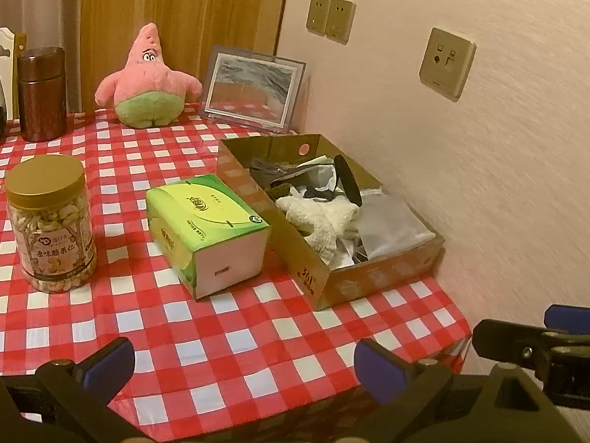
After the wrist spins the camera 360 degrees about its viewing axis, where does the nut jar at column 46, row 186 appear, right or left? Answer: left
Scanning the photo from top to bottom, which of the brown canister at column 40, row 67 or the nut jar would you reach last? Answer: the nut jar
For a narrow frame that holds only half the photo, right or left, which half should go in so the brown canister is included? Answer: left
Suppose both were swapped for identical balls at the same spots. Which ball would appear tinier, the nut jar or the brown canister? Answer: the brown canister
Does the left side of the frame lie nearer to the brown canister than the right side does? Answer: yes
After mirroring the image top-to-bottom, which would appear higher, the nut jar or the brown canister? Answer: the nut jar
